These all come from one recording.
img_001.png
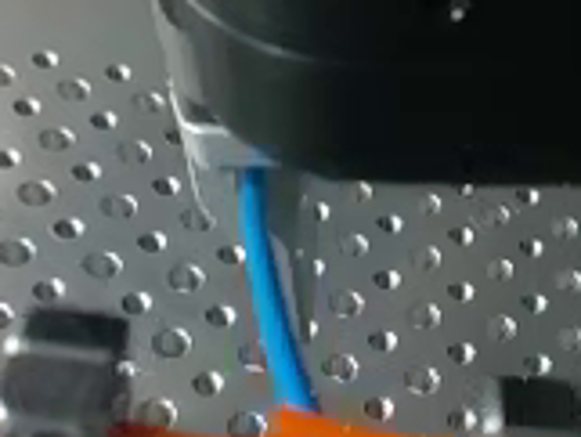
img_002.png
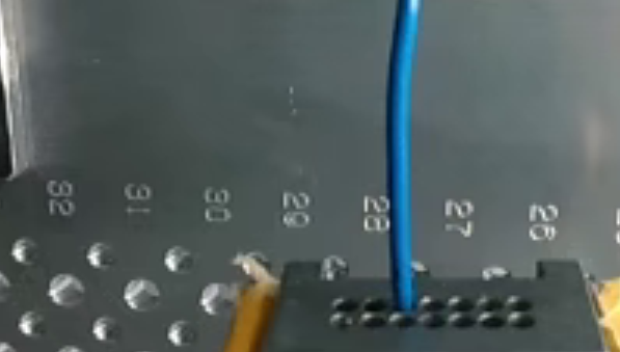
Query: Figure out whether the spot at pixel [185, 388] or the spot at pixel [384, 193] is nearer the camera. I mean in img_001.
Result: The spot at pixel [185, 388]
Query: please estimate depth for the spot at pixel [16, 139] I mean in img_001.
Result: About 0.298 m
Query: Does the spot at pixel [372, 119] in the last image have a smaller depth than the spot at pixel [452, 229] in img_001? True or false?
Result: True
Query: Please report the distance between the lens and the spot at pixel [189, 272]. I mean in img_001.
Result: About 0.277 m
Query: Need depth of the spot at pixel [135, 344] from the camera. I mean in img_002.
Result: About 0.250 m
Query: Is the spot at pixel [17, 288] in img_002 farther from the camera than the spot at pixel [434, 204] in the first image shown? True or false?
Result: False
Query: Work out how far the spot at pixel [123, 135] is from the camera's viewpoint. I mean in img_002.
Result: About 0.235 m
